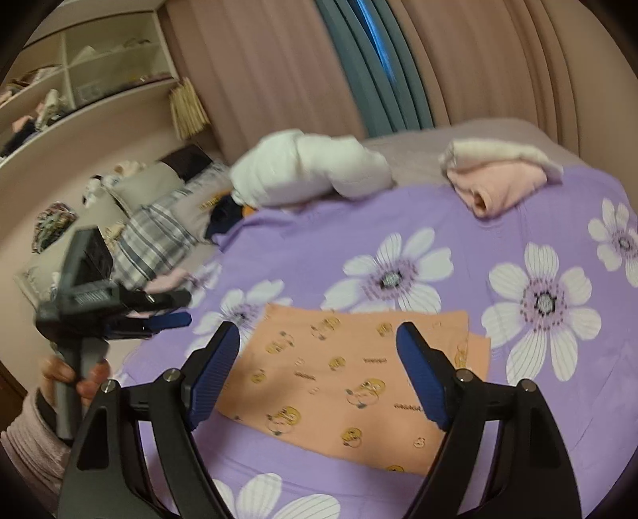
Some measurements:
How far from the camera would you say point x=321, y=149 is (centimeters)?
Roughly 55.2 cm from the viewpoint.
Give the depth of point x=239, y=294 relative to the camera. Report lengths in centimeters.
Roughly 59.9 cm from the viewpoint.
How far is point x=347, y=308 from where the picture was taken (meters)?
Maybe 0.438 m.
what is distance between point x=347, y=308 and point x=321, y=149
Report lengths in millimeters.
That's roughly 379 mm.
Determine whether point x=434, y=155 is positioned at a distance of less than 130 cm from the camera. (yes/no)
Yes.
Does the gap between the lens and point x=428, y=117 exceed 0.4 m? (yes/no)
Yes.
